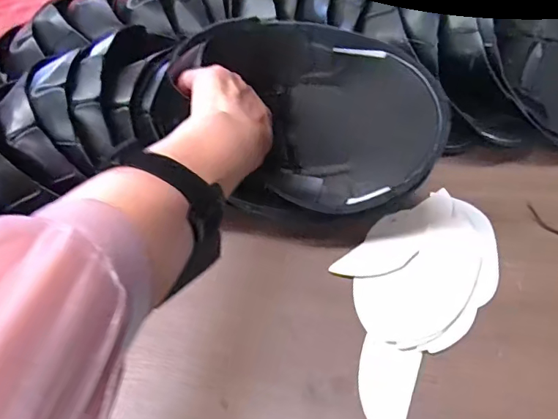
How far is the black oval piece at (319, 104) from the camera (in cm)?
42.2
